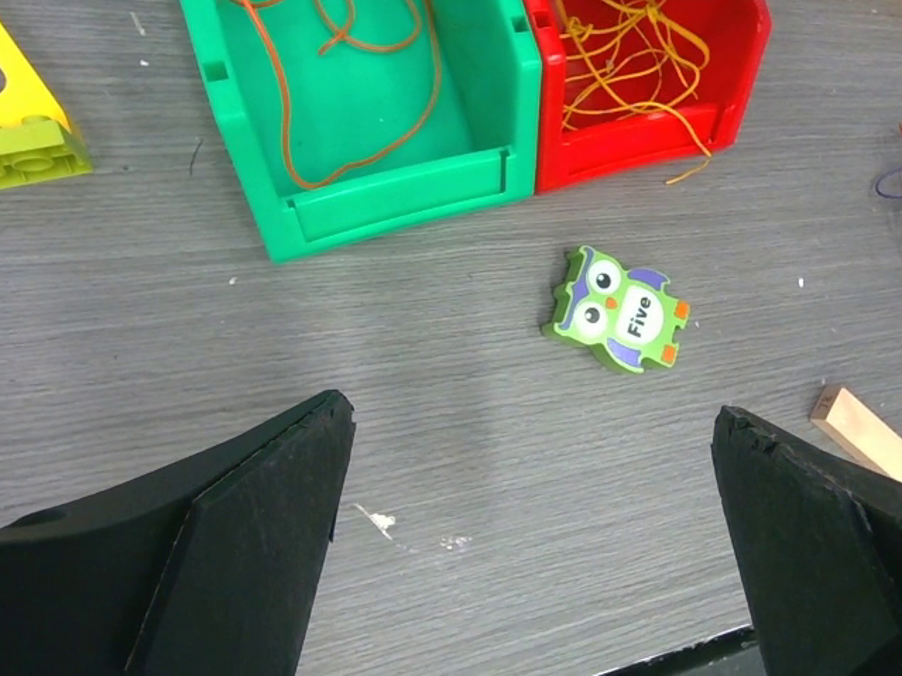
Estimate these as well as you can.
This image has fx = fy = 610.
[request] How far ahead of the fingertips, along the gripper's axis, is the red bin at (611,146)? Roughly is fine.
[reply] around 16 cm
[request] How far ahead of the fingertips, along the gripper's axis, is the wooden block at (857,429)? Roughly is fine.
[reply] around 11 cm
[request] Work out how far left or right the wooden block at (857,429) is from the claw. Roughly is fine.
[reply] right: 19 cm
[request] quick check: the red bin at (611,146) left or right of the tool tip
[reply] right
